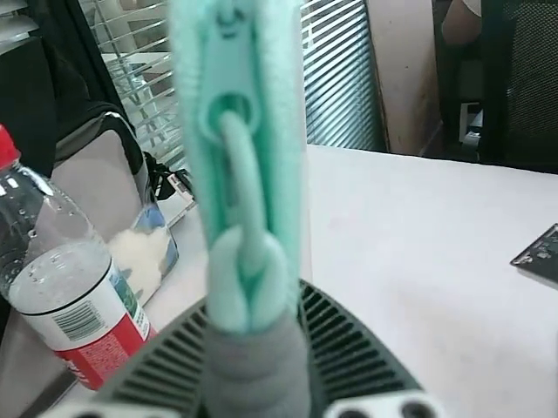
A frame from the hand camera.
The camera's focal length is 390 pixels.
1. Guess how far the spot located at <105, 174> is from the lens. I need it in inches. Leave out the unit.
12.3
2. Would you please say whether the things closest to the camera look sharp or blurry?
Blurry
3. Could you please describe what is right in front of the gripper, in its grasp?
A mint-green item with a zip
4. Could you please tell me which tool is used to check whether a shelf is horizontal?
A spirit level
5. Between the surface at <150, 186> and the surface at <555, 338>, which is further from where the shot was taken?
surface at <150, 186>
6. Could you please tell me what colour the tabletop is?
White
